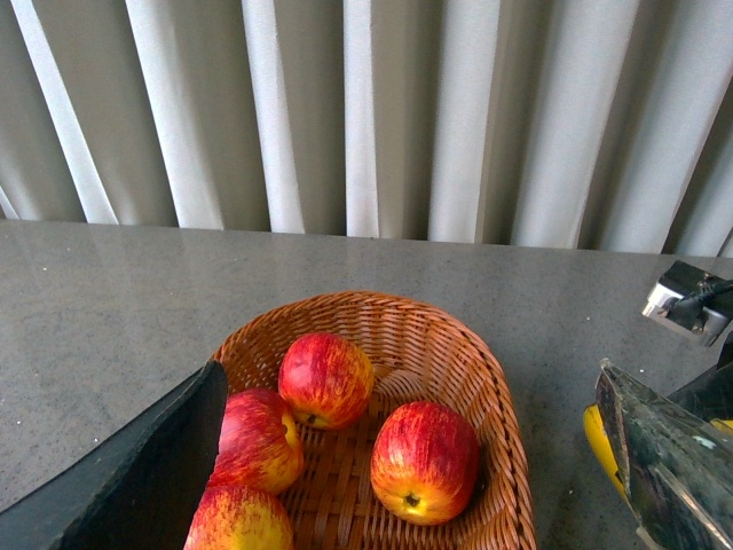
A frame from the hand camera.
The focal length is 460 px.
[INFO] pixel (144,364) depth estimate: 46.3 centimetres
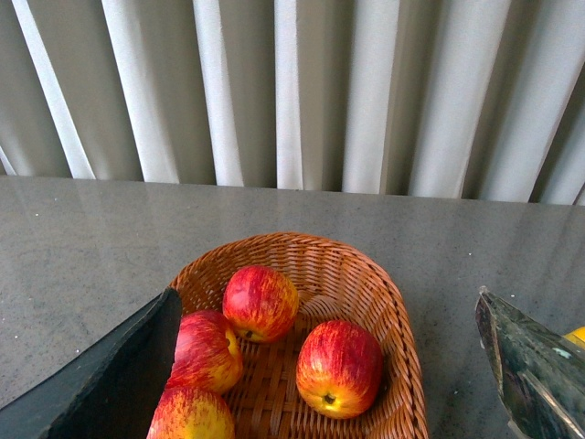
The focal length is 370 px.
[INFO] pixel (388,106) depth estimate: 58.7 centimetres
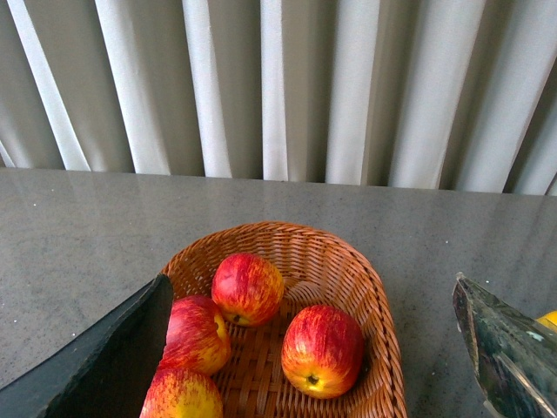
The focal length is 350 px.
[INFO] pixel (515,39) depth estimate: 52.6 centimetres
